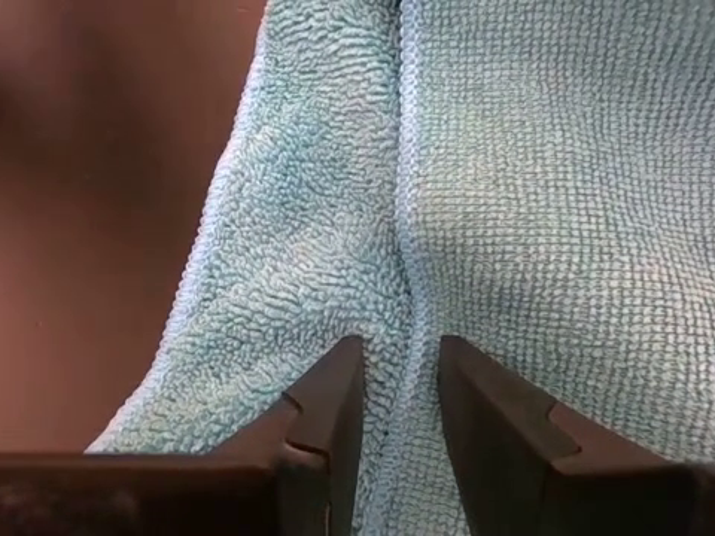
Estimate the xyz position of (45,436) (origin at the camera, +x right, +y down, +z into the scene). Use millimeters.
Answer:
(-78, 42, 120)

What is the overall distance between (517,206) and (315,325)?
0.054 meters

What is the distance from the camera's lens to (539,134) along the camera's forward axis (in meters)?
0.116

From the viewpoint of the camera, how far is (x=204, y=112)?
0.137 meters

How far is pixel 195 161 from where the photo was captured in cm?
13.3

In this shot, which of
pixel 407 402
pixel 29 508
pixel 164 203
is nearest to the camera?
pixel 29 508

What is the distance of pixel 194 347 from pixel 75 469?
2.99 inches

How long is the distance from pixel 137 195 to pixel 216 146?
26mm

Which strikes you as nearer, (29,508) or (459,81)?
(29,508)

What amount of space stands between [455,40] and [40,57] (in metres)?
0.127

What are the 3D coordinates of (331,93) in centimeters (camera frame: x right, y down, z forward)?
(-0.6, -4.4, 12.1)

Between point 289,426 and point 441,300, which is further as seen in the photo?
point 441,300

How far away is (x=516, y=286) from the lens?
4.20 inches

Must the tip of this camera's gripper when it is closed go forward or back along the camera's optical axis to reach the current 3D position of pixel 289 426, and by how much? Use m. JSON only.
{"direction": "back", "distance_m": 0.044}

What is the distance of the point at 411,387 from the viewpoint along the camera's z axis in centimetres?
10.5

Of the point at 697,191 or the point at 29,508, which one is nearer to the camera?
the point at 29,508

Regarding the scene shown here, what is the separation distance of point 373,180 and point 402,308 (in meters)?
0.032

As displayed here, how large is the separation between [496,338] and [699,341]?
0.043m

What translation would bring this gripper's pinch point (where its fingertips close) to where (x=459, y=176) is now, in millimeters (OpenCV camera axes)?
(13, -41, 4)

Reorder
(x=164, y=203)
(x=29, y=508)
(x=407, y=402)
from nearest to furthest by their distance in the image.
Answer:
(x=29, y=508), (x=407, y=402), (x=164, y=203)

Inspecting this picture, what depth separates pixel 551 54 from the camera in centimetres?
11.9

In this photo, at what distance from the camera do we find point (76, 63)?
0.147m

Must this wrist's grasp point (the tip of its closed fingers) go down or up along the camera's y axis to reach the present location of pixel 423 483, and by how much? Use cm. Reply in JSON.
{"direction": "down", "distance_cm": 2.6}

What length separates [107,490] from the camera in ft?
0.114

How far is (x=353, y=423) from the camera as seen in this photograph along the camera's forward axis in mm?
77

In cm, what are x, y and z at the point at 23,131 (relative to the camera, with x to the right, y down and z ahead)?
(-10.0, -4.1, 14.4)

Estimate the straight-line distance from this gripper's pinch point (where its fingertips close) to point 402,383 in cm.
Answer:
0.7
